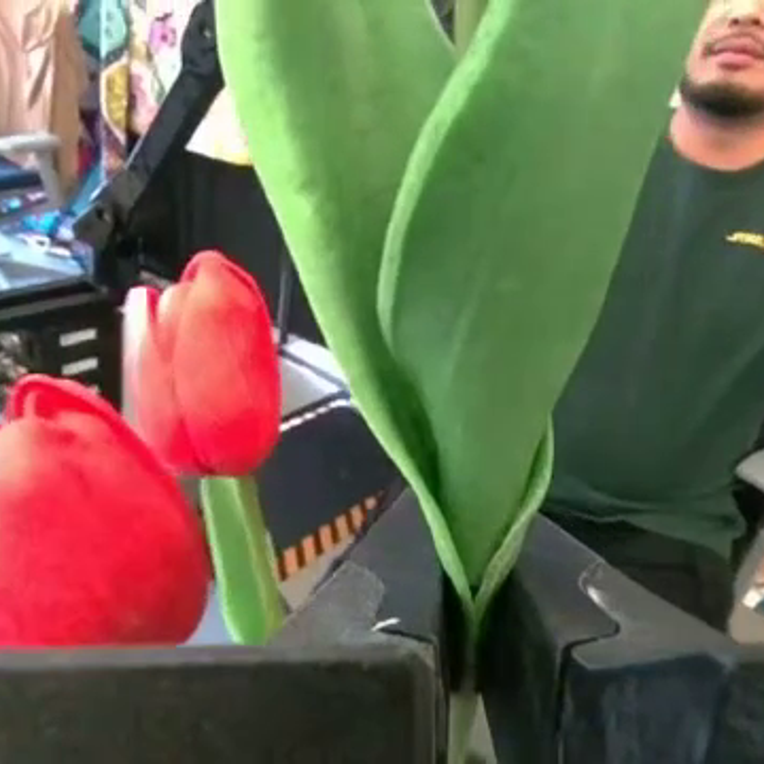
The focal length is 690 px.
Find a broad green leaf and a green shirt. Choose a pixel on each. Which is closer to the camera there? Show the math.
Broad green leaf: at (546, 119), depth ≈ 6.5 cm
Green shirt: at (726, 321), depth ≈ 80.6 cm
Comparison: 6.5 < 80.6
Answer: broad green leaf
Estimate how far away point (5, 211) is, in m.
2.62
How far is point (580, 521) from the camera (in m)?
0.97
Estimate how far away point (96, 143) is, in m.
2.93
